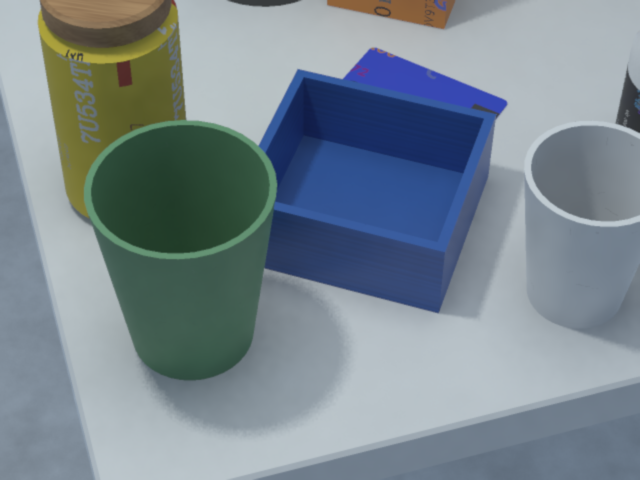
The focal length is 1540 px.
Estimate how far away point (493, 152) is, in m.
0.808
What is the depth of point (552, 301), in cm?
71.8
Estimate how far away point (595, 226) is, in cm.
66.2
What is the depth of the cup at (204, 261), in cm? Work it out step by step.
Actual size: about 11.8 cm
Edge pixels: (157, 123), (239, 361)
Size in the image = sqrt((239 - 157)^2 + (361 - 123)^2) = 252 px
Depth = focal length * actual size / size in the image = 1540 * 11.8 / 252 = 72.1 cm
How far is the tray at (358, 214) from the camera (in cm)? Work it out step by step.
Actual size: about 10.5 cm
Edge pixels: (340, 287), (391, 90)
Size in the image = sqrt((391 - 340)^2 + (287 - 90)^2) = 203 px
Depth = focal length * actual size / size in the image = 1540 * 10.5 / 203 = 79.7 cm
